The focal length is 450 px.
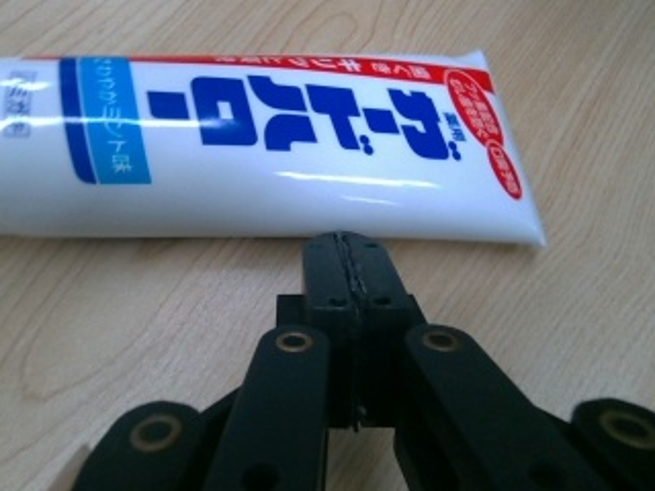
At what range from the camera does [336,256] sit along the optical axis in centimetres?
9.0

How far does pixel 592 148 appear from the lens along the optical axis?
140 mm

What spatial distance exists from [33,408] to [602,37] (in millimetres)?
202

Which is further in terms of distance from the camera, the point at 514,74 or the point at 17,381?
the point at 514,74

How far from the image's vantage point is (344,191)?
0.101m

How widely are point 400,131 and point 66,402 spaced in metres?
0.102

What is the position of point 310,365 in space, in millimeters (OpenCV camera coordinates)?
(-3, 18, 66)

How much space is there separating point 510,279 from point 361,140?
0.189 feet

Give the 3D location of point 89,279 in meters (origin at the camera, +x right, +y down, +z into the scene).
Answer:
(-0.062, 0.009, 0.111)

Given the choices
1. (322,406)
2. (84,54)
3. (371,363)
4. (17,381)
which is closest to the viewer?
(322,406)

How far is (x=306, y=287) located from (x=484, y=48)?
112 mm

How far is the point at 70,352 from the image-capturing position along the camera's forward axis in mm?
105

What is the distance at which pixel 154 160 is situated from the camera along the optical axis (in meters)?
0.090

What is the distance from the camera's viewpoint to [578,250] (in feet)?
0.422

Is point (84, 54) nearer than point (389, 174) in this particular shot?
No

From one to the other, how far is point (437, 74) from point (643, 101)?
0.259 feet

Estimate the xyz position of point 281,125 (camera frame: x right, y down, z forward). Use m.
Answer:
(-0.010, -0.026, 0.097)

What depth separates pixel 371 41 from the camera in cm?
14.4

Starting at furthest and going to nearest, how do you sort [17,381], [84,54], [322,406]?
[84,54]
[17,381]
[322,406]

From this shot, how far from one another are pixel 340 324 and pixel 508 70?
0.370ft

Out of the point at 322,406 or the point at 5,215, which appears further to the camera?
the point at 5,215

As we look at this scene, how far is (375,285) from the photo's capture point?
0.082 meters

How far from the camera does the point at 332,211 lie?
10.3cm
